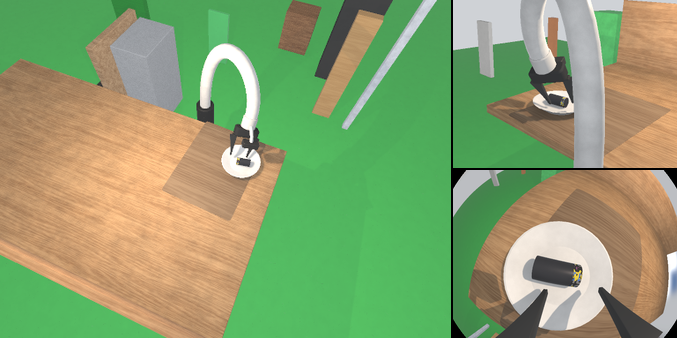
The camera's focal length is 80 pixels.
[request] Depth reading at the surface at (x=529, y=282)?
(1) 34 mm (2) 61 mm (3) 19 mm (4) 109 mm
[reply] (4)
[request] How far is the surface at (x=613, y=287) from me, looking through this camera?
(1) 142 mm (2) 94 mm
[reply] (1)
[request] Say the depth of the surface at (x=602, y=207).
(1) 97 mm (2) 206 mm
[reply] (2)
[request] Of the battery at (x=556, y=272) and the surface at (x=562, y=288), which has the smaller depth?
(1) the surface at (x=562, y=288) (2) the battery at (x=556, y=272)
[reply] (2)
